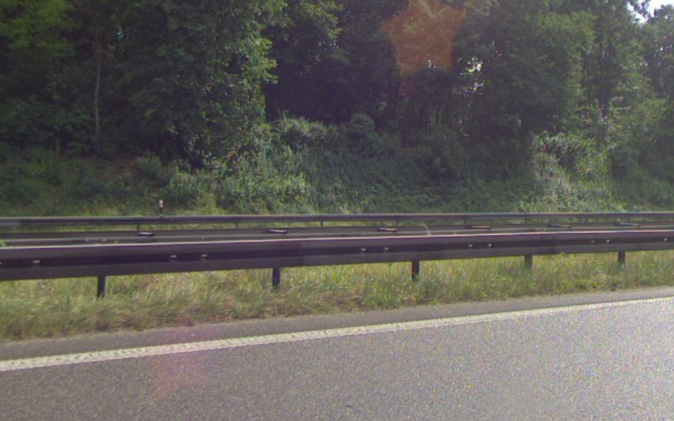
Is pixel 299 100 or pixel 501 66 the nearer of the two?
pixel 501 66

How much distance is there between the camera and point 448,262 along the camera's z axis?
10.3 meters

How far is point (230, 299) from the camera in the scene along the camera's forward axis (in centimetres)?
760

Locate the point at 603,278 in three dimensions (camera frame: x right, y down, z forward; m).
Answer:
(3.73, 0.90, 10.28)

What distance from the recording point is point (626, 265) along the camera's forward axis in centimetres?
1085

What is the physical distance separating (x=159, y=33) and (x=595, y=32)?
33.5 m

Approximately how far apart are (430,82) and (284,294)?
125ft

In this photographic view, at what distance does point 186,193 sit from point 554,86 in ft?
84.7

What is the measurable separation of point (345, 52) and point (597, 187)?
1867 cm

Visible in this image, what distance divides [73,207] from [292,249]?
23868mm

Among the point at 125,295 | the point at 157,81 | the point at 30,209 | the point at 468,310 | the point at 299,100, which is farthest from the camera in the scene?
the point at 299,100

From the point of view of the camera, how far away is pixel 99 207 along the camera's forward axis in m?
30.3

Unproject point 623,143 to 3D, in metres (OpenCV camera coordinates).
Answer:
(19.85, -4.44, 50.54)

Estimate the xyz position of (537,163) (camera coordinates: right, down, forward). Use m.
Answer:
(13.09, -2.94, 47.73)

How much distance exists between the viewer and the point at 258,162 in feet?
120

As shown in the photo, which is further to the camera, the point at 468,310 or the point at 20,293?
the point at 468,310

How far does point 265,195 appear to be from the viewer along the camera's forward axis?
34.7 metres

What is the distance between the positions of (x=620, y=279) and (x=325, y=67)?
39266 millimetres

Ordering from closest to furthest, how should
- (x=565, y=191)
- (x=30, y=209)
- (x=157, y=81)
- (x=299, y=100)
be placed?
1. (x=30, y=209)
2. (x=157, y=81)
3. (x=565, y=191)
4. (x=299, y=100)

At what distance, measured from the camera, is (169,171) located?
111ft

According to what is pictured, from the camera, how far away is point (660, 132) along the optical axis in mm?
57263

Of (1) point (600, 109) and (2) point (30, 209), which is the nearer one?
(2) point (30, 209)

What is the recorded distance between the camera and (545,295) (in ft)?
31.2
